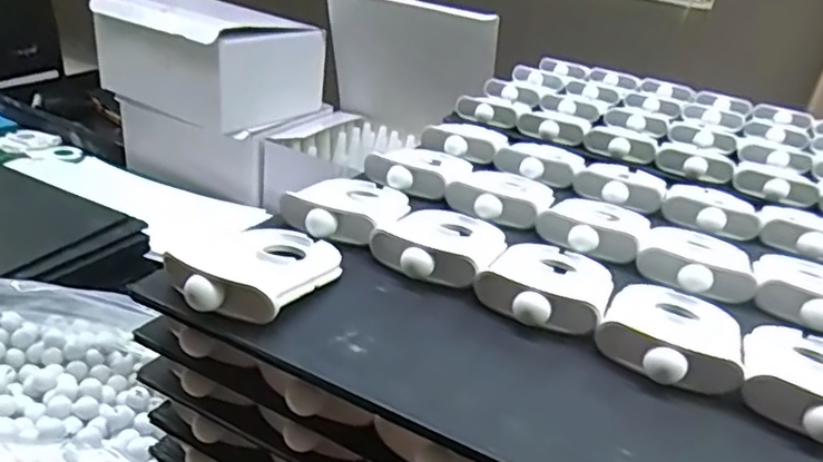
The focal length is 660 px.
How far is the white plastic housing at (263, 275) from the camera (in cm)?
29.5
